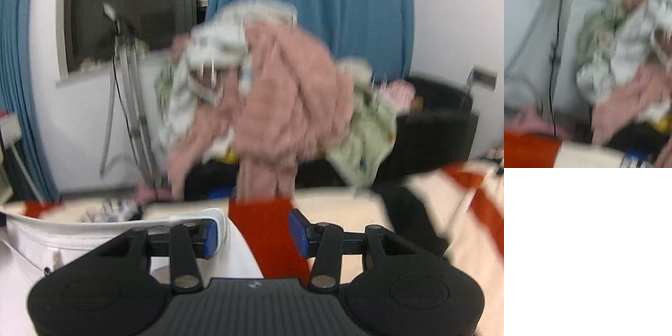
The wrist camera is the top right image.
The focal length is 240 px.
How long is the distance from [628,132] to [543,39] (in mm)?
632

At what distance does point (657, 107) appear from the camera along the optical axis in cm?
75.1

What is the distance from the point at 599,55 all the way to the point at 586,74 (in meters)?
0.084

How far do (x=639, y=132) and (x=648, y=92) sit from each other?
0.132m

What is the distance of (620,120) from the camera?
0.722 meters

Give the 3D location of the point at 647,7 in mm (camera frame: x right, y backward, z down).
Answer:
(203, -770, -266)

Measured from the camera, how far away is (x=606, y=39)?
888 mm

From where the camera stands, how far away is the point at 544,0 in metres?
1.047

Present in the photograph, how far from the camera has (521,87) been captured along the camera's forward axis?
4.160ft

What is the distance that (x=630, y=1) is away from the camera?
85.7cm

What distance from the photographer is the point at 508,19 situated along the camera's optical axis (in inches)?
45.73

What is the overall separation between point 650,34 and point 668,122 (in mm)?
290

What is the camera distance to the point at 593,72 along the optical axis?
84.1 centimetres

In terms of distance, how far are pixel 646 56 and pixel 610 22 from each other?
8.37 inches

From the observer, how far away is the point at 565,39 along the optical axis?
110.3 cm

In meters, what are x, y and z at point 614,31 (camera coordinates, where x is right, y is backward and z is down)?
(0.099, -0.870, -0.195)

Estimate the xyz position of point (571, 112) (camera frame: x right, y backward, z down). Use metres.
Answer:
(-0.084, -1.207, 0.142)

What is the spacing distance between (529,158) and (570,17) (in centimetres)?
97.4
